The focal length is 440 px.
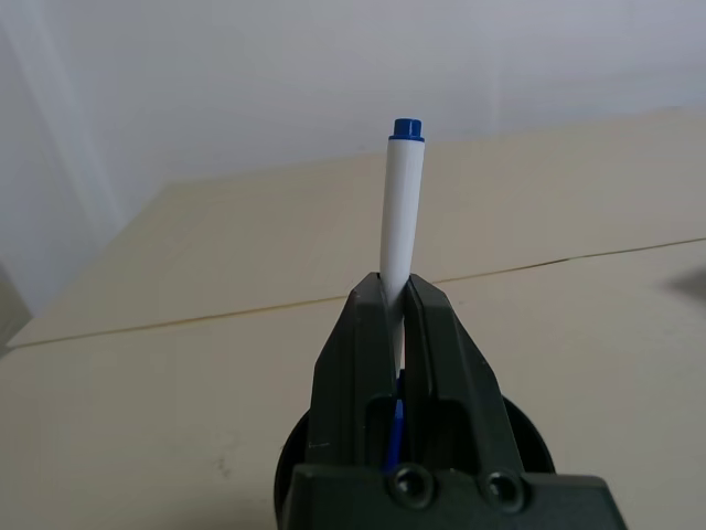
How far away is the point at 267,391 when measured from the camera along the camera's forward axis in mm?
323

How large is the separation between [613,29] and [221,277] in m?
0.843

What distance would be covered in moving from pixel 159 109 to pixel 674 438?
2.844ft

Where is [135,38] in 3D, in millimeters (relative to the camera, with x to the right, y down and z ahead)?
(-377, -396, 748)

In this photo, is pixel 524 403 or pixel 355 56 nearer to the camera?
pixel 524 403

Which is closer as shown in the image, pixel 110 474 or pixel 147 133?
pixel 110 474

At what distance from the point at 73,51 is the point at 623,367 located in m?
0.919

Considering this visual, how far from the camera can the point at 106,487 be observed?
269 millimetres

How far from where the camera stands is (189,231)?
0.622 meters

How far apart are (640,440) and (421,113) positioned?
0.716m

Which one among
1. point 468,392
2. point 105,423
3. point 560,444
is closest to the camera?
point 468,392

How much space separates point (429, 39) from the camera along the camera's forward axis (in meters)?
0.789

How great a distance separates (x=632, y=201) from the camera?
1.683 ft

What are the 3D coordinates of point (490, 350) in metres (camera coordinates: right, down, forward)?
(0.103, 0.063, 0.328)

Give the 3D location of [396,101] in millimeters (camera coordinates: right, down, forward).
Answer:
(83, -317, 830)

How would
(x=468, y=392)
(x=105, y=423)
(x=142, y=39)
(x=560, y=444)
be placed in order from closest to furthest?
(x=468, y=392), (x=560, y=444), (x=105, y=423), (x=142, y=39)

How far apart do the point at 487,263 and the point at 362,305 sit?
355 millimetres

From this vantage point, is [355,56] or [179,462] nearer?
[179,462]

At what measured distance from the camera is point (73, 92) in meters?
0.776

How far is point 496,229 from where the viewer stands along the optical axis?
0.498 meters

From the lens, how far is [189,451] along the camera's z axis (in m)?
0.284

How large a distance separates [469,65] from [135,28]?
0.597m

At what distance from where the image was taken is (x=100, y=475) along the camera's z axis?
0.276 meters
